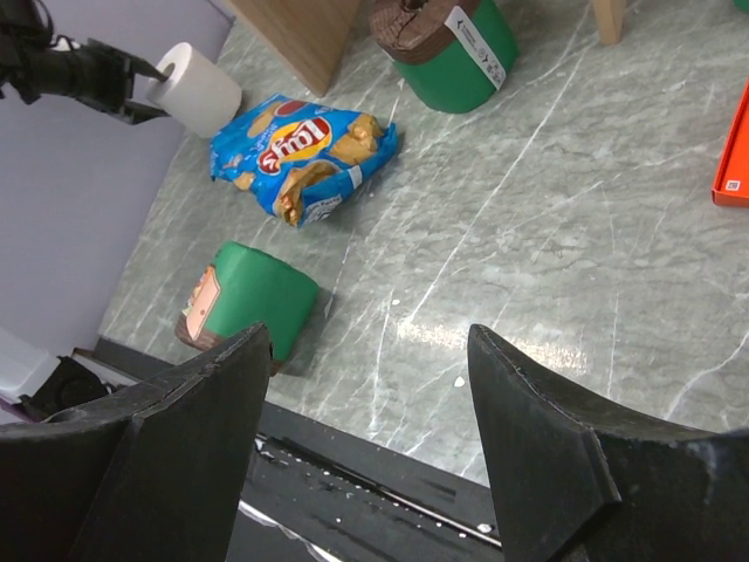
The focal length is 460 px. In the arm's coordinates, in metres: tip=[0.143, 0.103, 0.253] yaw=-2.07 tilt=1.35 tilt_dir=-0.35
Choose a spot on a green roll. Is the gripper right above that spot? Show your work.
Green roll: at (442, 43)
Where the gripper would land: (565, 420)
Gap right in the image ≈ -0.037 m
Gap up in the image ≈ 0.328 m
Image right, in the arm's axes = (cos(yaw), sin(yaw)) = (cos(-2.07), sin(-2.07)) = (-0.479, -0.878)
Image up, in the arm's axes = (-sin(yaw), cos(yaw)) = (0.878, -0.479)
Move = gap right × image right + gap up × image up = -0.037 × (-0.479, -0.878) + 0.328 × (0.878, -0.479) = (0.306, -0.125) m
Goal = tip + move = (0.143, 0.103) + (0.306, -0.125) = (0.449, -0.022) m
Length of the move = √(0.306² + (-0.125)²) = 0.331 m
Lined up (within 0.02 m)? 0.331 ≥ 0.02, so no
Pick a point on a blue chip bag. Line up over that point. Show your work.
Blue chip bag: at (302, 155)
Where the gripper would land: (565, 420)
Gap right in the image ≈ -0.233 m
Gap up in the image ≈ 0.305 m
Image right, in the arm's axes = (cos(yaw), sin(yaw)) = (cos(-2.07), sin(-2.07)) = (-0.479, -0.878)
Image up, in the arm's axes = (-sin(yaw), cos(yaw)) = (0.878, -0.479)
Move = gap right × image right + gap up × image up = -0.233 × (-0.479, -0.878) + 0.305 × (0.878, -0.479) = (0.379, 0.058) m
Goal = tip + move = (0.143, 0.103) + (0.379, 0.058) = (0.522, 0.161) m
Length of the move = √(0.379² + 0.058²) = 0.383 m
Lined up before moving (within 0.02 m)? 0.383 ≥ 0.02, so no
